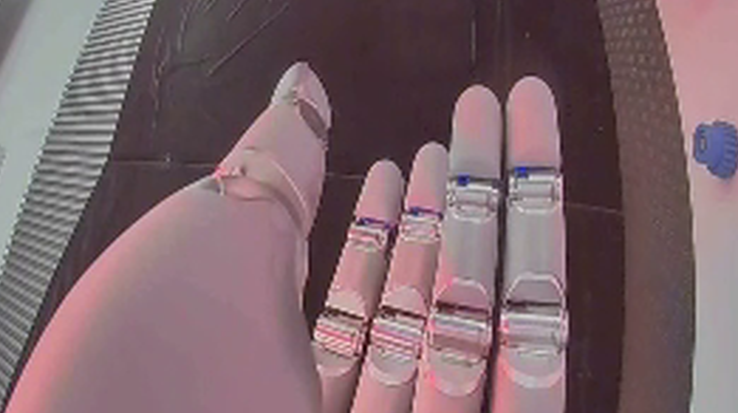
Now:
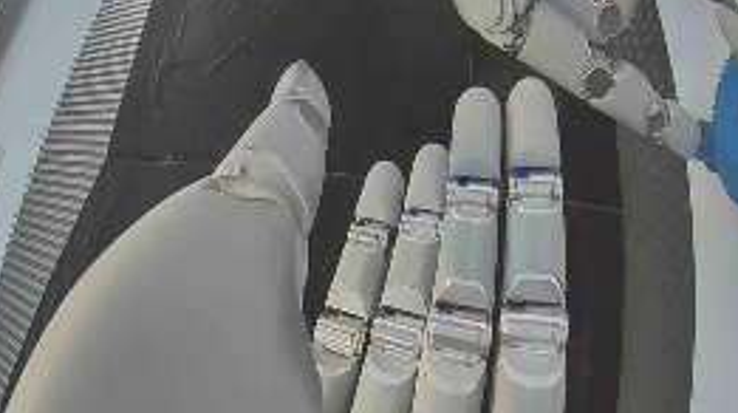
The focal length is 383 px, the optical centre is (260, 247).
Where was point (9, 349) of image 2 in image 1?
[10, 349]
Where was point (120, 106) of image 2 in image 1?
[121, 107]
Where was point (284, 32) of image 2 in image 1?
[285, 34]
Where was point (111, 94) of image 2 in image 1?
[113, 95]
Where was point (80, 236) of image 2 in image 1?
[81, 236]
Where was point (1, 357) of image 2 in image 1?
[2, 357]
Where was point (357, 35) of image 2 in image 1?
[358, 37]
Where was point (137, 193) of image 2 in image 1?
[138, 194]
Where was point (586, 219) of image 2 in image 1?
[587, 221]
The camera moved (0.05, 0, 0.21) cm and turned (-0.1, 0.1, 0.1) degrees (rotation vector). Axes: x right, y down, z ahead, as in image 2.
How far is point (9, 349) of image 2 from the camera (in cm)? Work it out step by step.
In image 1: (10, 349)
Lens distortion: too large to triangulate
Depth by eye: about 120.9 cm
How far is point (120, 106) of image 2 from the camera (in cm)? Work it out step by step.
In image 1: (121, 107)
Lens distortion: too large to triangulate
Depth by eye: about 121.1 cm
